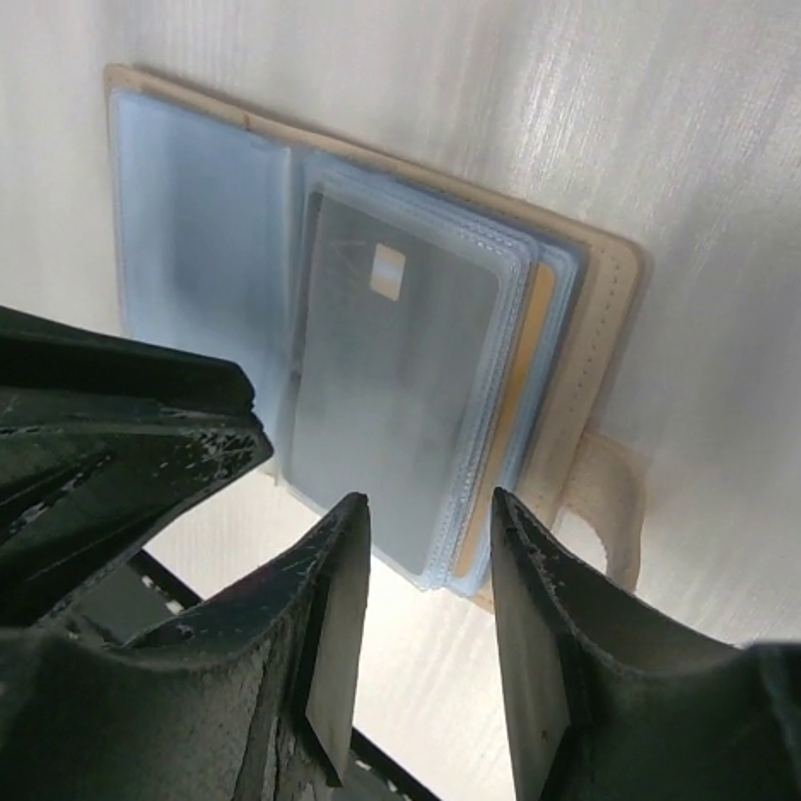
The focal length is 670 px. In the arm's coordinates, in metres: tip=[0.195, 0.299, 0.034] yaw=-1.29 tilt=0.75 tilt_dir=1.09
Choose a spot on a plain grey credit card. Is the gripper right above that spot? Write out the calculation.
Plain grey credit card: pixel (397, 306)
Where the gripper would land: (463, 482)
Offset right in the picture ≈ -0.018 m
Offset up in the picture ≈ 0.041 m
Picture right, in the arm's axes = (cos(yaw), sin(yaw)) = (cos(-1.29), sin(-1.29)) = (0.277, -0.961)
Picture up, in the arm's axes = (-sin(yaw), cos(yaw)) = (0.961, 0.277)
Move = offset right · picture right + offset up · picture up = -0.018 · (0.277, -0.961) + 0.041 · (0.961, 0.277) = (0.034, 0.029) m
Goal = tip + move = (0.195, 0.299) + (0.034, 0.029) = (0.229, 0.328) m
Distance to move = √(0.034² + 0.029²) = 0.045 m
Lined up (within 0.02 m)? 0.045 ≥ 0.02, so no
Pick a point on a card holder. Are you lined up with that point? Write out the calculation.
Card holder: pixel (226, 192)
Where the gripper would land: (463, 482)
Offset right in the picture ≈ -0.075 m
Offset up in the picture ≈ 0.063 m
Picture right, in the arm's axes = (cos(yaw), sin(yaw)) = (cos(-1.29), sin(-1.29)) = (0.277, -0.961)
Picture up, in the arm's axes = (-sin(yaw), cos(yaw)) = (0.961, 0.277)
Move = offset right · picture right + offset up · picture up = -0.075 · (0.277, -0.961) + 0.063 · (0.961, 0.277) = (0.040, 0.090) m
Goal = tip + move = (0.195, 0.299) + (0.040, 0.090) = (0.235, 0.389) m
Distance to move = √(0.040² + 0.090²) = 0.098 m
Lined up (within 0.02 m)? 0.098 ≥ 0.02, so no
